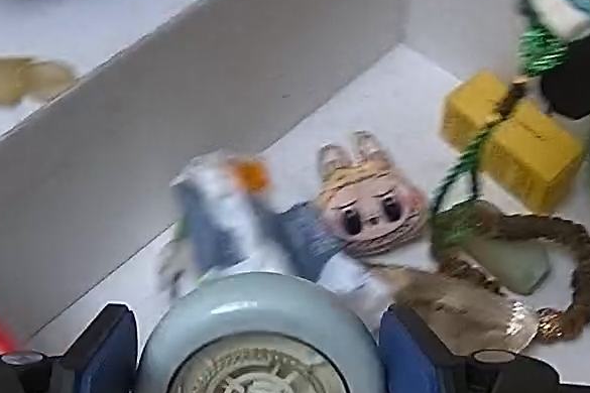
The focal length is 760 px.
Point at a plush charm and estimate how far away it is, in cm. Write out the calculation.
Position in the image: (369, 203)
Edges: (331, 145), (397, 244)
Apparent span = √((397 − 331)² + (244 − 145)²) = 119 px
True span ≈ 5.6 cm
Depth = focal length × true span ÷ apparent span = 760 × 5.6 ÷ 119 = 35.8 cm
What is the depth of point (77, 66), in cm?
44.9
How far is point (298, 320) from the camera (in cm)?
12.9
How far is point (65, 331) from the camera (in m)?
0.332
